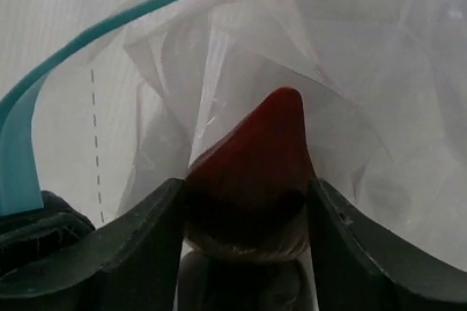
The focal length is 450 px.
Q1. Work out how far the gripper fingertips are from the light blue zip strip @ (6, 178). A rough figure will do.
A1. About 75 mm straight-line.

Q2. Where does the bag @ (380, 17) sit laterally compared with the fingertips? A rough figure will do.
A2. From here, 48 mm to the right.

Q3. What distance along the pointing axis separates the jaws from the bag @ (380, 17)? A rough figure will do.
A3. Roughly 53 mm ahead of the tips.

